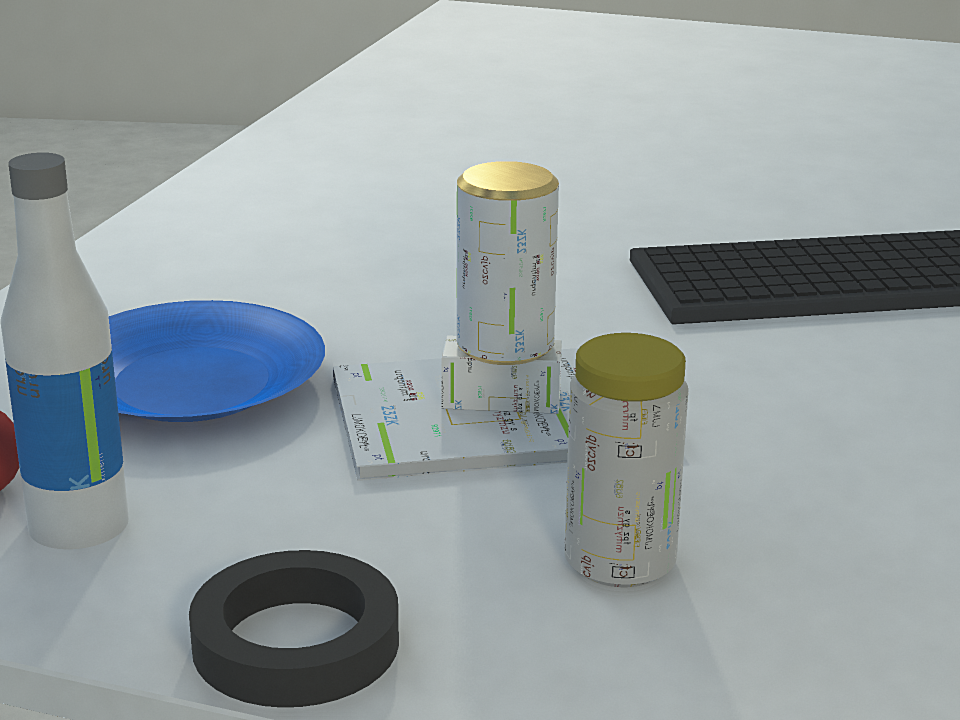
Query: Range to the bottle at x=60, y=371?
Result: 0.91 meters
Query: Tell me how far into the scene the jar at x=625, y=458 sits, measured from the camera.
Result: 0.89 meters
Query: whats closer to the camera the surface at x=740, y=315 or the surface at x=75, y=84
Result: The surface at x=740, y=315
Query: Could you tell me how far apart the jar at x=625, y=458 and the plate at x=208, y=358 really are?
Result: 0.41 meters
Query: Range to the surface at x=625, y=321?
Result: 1.26 meters
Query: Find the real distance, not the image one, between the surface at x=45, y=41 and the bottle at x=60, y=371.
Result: 3.23 meters
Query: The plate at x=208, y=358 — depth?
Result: 1.19 meters
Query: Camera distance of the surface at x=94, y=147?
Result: 3.83 meters
